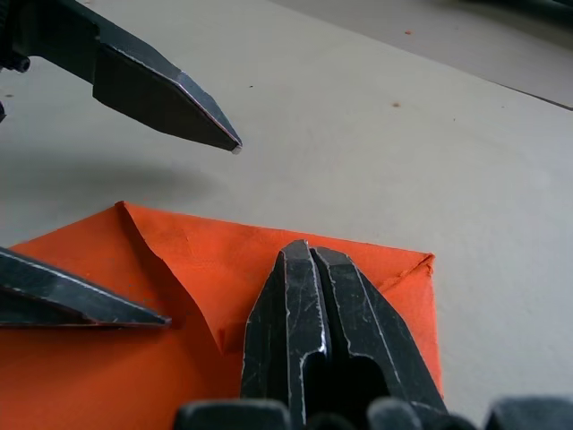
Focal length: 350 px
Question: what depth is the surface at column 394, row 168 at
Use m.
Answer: It's roughly 0.141 meters from the lens.

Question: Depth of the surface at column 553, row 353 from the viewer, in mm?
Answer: Maybe 95 millimeters.

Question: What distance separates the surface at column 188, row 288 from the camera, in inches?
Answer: That's 3.9 inches.

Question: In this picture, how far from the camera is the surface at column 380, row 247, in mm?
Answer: About 115 millimeters from the camera.

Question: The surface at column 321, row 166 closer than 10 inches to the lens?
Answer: Yes.

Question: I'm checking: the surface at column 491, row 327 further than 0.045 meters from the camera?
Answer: Yes.

